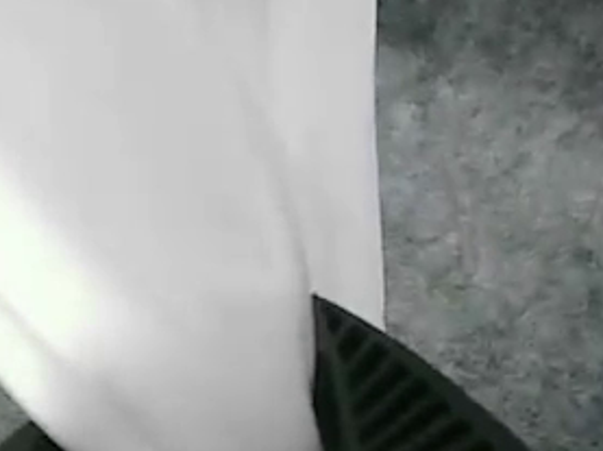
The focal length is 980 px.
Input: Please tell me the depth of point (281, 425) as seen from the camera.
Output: 11.9cm
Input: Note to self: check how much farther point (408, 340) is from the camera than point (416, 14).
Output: 3.9cm
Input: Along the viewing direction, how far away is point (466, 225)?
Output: 20.9cm
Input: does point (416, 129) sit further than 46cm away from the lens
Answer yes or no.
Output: no
